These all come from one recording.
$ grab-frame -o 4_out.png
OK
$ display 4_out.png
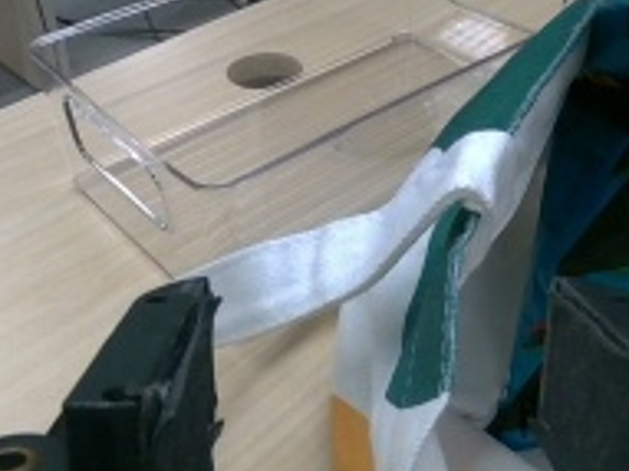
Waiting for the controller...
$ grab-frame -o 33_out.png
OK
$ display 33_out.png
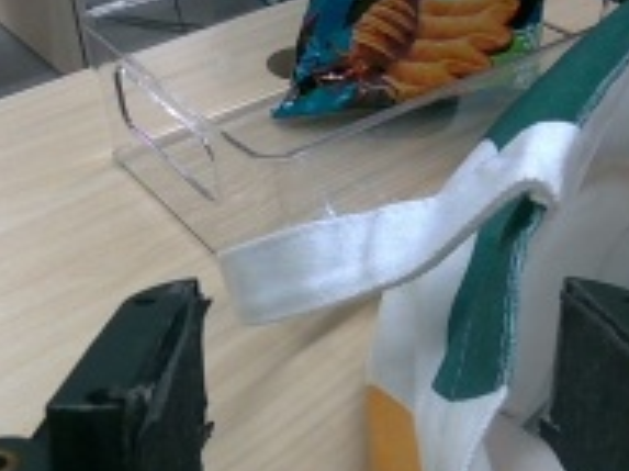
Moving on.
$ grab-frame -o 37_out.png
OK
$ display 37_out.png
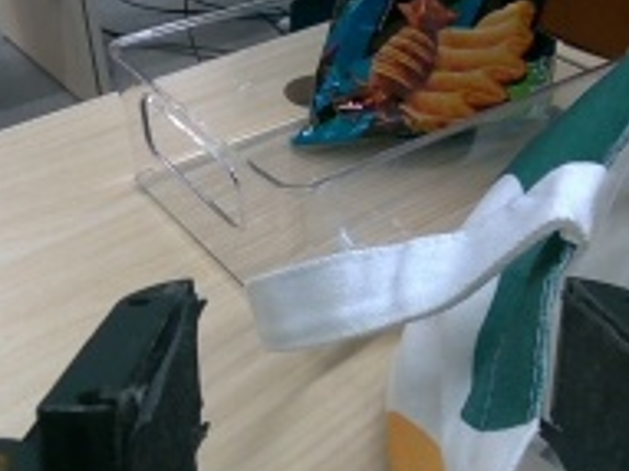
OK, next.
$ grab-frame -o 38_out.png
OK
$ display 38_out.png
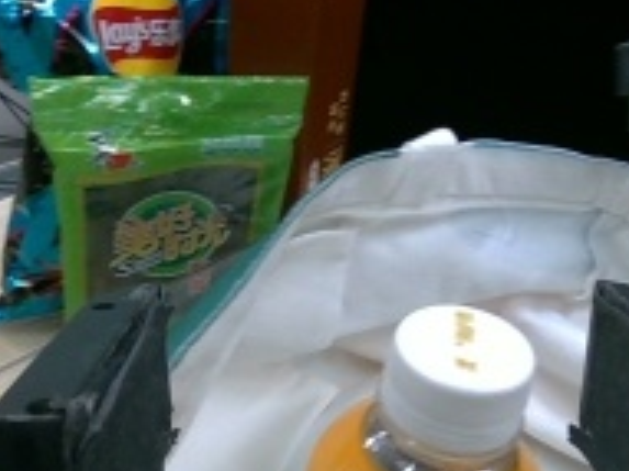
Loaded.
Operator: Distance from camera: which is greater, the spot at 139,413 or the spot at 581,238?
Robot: The spot at 581,238, it's more distant.
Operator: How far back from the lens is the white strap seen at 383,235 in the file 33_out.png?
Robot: That's 19.2 centimeters.
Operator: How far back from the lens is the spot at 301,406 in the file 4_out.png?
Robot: The spot at 301,406 in the file 4_out.png sits about 27.1 centimeters away.
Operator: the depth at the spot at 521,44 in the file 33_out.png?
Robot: Roughly 37.9 centimeters from the viewpoint.
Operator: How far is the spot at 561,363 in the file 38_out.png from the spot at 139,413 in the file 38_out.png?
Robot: ~27.5 centimeters
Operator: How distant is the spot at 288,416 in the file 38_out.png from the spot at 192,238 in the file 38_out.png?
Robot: About 9.8 centimeters.
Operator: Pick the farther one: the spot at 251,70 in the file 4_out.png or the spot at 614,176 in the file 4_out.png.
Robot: The spot at 251,70 in the file 4_out.png is farther.
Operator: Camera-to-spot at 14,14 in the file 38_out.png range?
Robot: Roughly 32.2 centimeters from the viewpoint.
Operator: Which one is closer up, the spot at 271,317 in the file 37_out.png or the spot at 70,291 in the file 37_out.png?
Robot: The spot at 271,317 in the file 37_out.png is closer.
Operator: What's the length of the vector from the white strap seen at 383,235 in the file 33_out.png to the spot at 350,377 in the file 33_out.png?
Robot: About 10.0 centimeters, straight-line.
